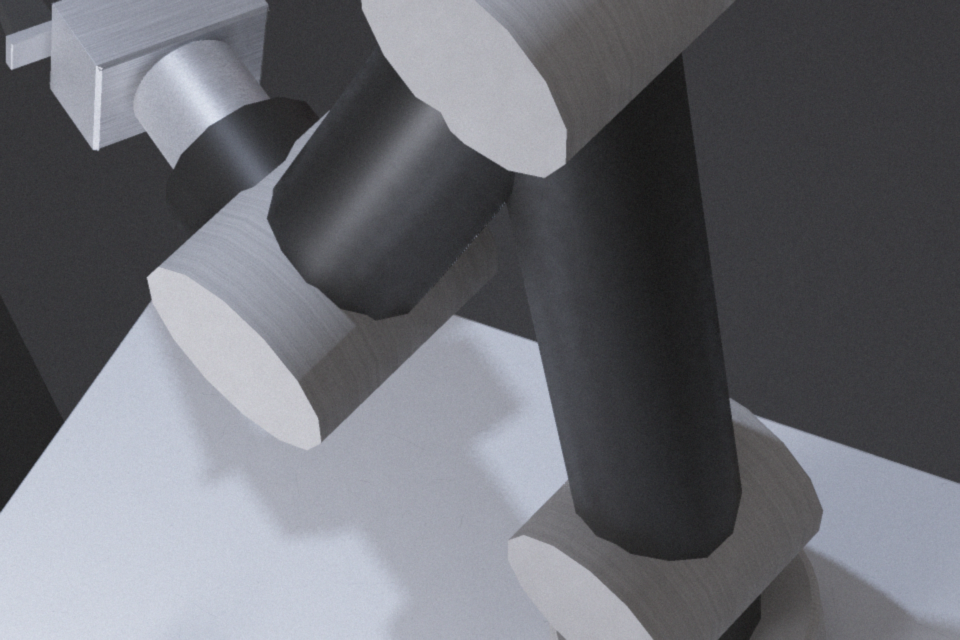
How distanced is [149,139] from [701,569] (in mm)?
1636

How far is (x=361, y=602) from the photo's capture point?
1.56 metres

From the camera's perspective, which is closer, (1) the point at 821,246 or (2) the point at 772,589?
(2) the point at 772,589

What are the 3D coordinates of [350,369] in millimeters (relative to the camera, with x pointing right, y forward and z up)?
(-54, 1255, -21)

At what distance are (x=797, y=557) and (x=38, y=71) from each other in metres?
1.69

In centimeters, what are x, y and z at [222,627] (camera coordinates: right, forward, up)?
(-13.3, 156.9, -15.9)

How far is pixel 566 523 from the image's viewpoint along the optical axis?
1.39 meters

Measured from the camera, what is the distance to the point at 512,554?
4.696ft

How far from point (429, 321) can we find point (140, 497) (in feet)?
1.29

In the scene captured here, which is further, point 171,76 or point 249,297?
point 171,76

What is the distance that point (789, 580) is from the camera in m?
1.48

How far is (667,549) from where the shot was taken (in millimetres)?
1369

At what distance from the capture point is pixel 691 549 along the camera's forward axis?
137.6 cm

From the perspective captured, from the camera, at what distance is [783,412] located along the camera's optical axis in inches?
102.61

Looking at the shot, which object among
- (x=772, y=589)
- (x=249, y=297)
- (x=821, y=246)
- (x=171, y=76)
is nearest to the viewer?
(x=249, y=297)

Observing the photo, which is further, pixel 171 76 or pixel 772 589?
pixel 772 589

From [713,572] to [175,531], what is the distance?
1.148 feet

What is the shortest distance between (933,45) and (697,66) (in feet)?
0.73

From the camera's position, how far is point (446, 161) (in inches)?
45.42

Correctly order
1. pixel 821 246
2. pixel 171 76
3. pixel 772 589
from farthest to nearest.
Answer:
1. pixel 821 246
2. pixel 772 589
3. pixel 171 76

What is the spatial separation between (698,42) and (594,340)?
5.498 feet

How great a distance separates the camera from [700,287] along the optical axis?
4.075 feet

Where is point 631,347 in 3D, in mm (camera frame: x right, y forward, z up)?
(62, 1240, -11)
